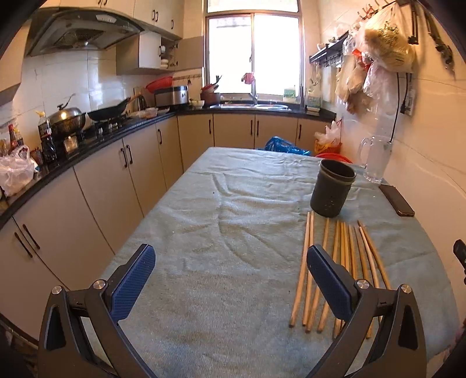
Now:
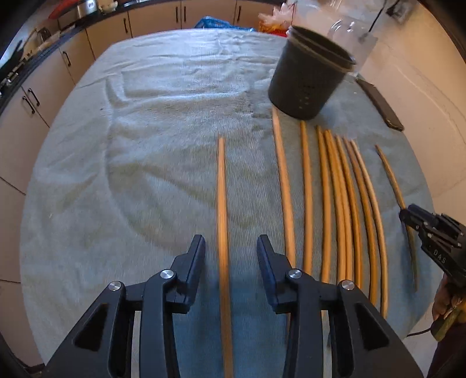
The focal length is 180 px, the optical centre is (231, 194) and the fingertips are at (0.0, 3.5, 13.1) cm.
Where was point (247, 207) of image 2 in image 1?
[290, 253]
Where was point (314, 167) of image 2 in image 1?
[330, 242]
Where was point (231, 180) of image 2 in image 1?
[284, 241]
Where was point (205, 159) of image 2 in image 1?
[273, 230]
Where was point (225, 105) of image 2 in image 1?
[286, 207]
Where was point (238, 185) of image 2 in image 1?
[288, 244]
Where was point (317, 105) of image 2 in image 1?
[337, 208]
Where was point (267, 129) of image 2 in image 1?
[306, 221]
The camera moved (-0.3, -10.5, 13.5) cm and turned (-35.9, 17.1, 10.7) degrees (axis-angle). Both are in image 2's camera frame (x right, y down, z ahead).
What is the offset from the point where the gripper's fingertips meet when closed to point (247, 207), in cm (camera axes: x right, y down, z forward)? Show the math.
Match in image 1: (290, 253)
Lens distortion: too large to triangulate
Depth by eye ~ 14.6 cm
Right of the camera = (x - centre x) * depth / focal length = (247 - 231) * 14.6 / 180 = 1.3 cm
Down from the camera = (y - centre y) * depth / focal length = (207 - 194) * 14.6 / 180 = 1.1 cm
From the fingertips = (right, down, depth) - fingertips = (1.3, 1.1, 14.6) - (0.0, 3.5, 13.1) = (1.3, -2.4, 1.5) cm
Between the fingers? no
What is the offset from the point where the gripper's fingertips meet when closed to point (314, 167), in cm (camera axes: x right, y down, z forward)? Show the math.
Match in image 1: (330, 242)
Lens distortion: too large to triangulate
Depth by eye ~ 17.1 cm
Right of the camera ~ 8.6 cm
Down from the camera ~ -2.7 cm
From the fingertips = (right, down, depth) - fingertips = (8.6, -2.7, 17.1) - (0.0, 3.5, 13.1) = (8.6, -6.2, 4.0) cm
Between the fingers? no
